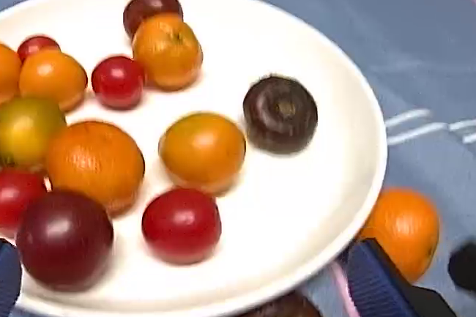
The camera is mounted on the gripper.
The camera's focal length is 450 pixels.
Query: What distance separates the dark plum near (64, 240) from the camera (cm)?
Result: Approximately 15.2 centimetres.
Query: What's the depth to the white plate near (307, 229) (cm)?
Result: Close to 19.5 centimetres.
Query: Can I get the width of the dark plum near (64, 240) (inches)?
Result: I'd put it at 1.4 inches.
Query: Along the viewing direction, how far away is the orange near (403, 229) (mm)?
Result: Roughly 168 millimetres from the viewpoint.
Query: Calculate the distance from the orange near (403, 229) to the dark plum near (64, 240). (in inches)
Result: Approximately 5.3 inches.
